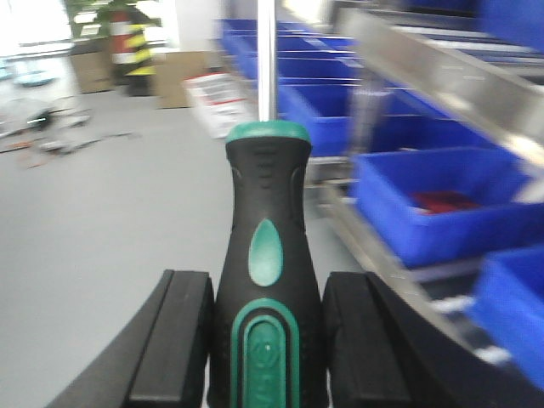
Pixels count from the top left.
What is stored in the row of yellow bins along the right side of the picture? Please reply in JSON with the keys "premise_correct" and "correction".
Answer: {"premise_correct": false, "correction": "The bins along the right side are blue, not yellow; one of them holds something red."}
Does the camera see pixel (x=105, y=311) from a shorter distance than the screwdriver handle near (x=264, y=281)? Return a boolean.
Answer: false
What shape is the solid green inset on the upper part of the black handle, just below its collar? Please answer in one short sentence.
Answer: It is shaped like a teardrop.
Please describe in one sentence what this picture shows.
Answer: A black gripper holds a tool upright by its black and green handle, with a blurred indoor space containing a grey floor and rows of blue bins behind it.
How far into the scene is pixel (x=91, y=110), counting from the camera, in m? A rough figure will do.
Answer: 2.9
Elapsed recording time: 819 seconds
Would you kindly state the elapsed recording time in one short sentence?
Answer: The elapsed recording time is 819 seconds.
